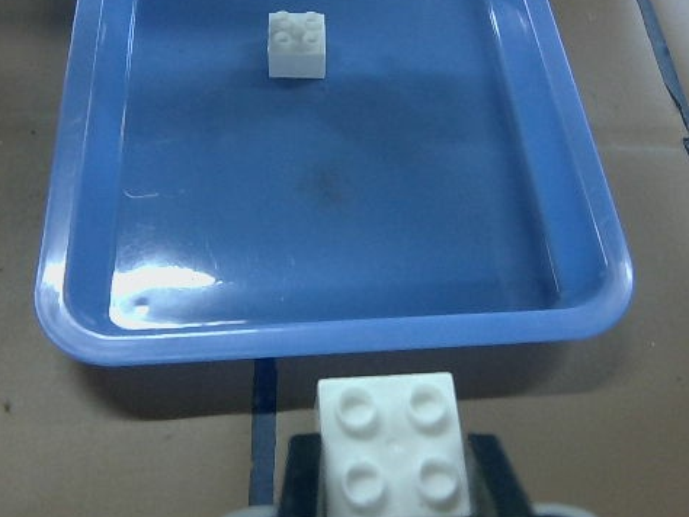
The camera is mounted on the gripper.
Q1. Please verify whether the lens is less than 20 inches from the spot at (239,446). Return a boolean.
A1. true

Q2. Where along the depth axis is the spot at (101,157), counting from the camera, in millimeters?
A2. ~339 millimeters

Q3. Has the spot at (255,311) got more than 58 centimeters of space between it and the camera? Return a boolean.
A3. false

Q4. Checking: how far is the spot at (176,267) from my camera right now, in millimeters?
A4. ~325 millimeters

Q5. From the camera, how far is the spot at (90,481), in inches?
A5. ~11.1 inches

